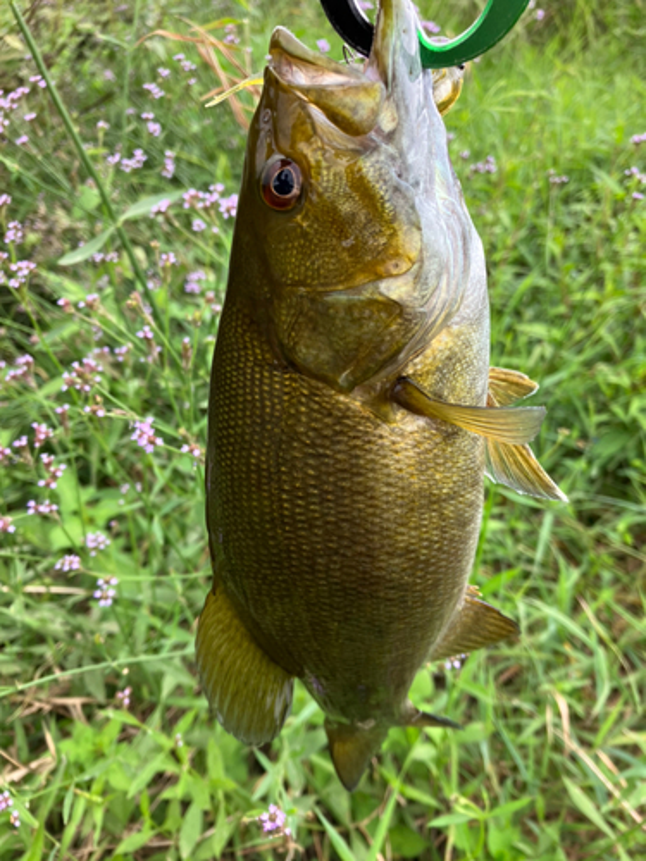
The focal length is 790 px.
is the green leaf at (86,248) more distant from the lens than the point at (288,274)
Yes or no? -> Yes
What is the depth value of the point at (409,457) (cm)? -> 37.2
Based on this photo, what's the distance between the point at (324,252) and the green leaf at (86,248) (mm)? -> 220
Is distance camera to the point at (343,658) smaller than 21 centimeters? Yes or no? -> No
